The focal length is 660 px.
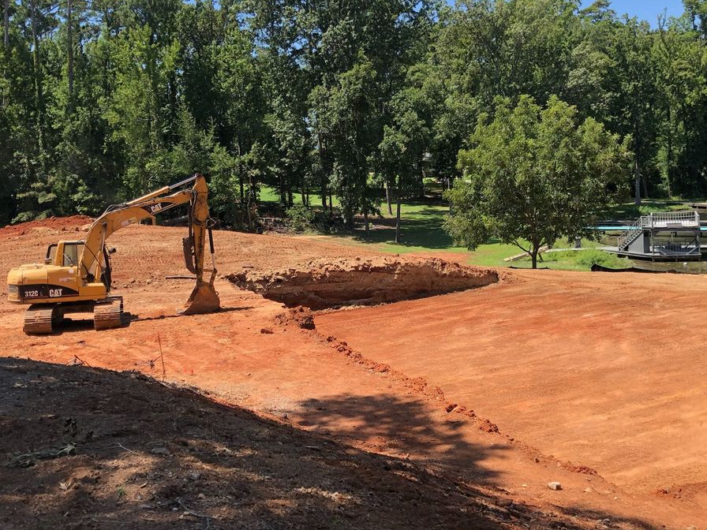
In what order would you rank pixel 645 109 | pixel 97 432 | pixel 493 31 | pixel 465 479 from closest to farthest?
pixel 97 432
pixel 465 479
pixel 493 31
pixel 645 109

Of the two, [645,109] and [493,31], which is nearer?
[493,31]

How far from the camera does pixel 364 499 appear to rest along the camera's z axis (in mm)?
6356

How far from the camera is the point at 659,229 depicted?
41.7 meters

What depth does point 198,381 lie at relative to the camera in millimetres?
13644

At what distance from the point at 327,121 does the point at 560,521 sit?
37.8 m

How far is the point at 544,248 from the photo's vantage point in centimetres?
4193

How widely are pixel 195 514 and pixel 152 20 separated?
5441 cm

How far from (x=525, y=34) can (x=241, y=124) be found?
73.9ft

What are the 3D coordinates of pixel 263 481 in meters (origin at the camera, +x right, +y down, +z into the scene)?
(-0.85, 2.04, 6.28)

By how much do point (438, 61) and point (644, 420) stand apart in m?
50.6

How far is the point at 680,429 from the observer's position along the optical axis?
11.7 m

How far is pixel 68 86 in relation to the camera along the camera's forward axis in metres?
45.4

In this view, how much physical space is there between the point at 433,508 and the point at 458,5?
50757 mm

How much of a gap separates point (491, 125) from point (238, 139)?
73.7 ft

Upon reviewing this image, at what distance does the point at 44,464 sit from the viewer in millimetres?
6195

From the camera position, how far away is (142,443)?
686 centimetres

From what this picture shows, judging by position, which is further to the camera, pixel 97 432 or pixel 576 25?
pixel 576 25

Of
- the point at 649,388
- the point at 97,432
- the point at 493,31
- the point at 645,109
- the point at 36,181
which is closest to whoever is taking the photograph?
the point at 97,432

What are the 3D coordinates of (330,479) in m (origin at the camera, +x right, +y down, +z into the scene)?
(-0.24, 2.19, 6.75)

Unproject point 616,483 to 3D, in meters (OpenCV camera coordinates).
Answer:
(3.90, 3.24, 9.80)

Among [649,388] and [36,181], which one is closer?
[649,388]

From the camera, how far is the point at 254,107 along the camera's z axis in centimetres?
4901
